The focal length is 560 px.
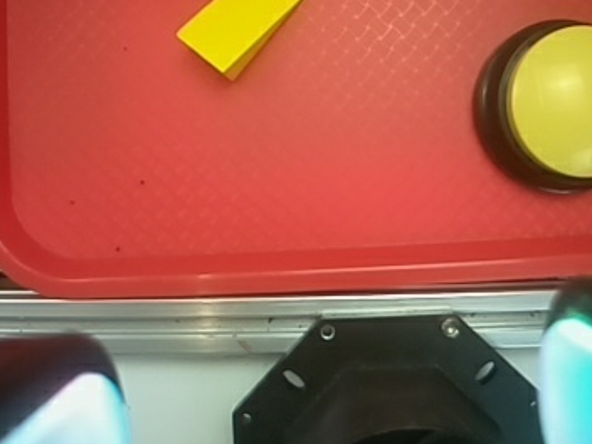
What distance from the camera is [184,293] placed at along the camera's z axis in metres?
0.285

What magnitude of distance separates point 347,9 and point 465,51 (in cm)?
6.5

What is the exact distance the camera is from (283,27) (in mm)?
282

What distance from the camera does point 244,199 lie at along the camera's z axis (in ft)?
0.944

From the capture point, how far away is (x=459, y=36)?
0.909 feet

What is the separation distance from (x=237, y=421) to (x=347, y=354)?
0.062m

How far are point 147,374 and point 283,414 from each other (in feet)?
0.244

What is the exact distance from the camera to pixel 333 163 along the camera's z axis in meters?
0.284

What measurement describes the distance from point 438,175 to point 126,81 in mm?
169

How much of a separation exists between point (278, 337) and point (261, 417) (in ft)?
0.127

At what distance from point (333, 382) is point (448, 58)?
0.173m

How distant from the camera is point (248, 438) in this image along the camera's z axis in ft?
0.905

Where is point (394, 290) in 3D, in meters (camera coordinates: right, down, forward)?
(0.049, 0.035, 0.281)

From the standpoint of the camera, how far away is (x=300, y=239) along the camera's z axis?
0.288m

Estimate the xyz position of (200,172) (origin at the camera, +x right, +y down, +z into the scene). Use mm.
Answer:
(-49, -25, 288)

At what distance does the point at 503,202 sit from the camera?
0.921 feet

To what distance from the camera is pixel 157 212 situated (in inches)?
11.45

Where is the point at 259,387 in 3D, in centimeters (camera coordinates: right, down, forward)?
(-1.8, 8.1, 27.9)
